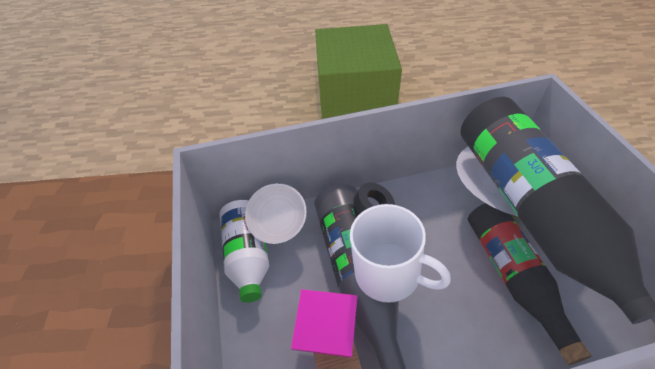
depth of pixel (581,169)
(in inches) approx. 23.4 inches
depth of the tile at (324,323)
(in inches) approx. 18.5 inches
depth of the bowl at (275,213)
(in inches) approx. 23.5 inches
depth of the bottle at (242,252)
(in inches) approx. 21.7 inches
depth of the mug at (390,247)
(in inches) approx. 20.7 inches
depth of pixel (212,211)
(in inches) approx. 25.7 inches
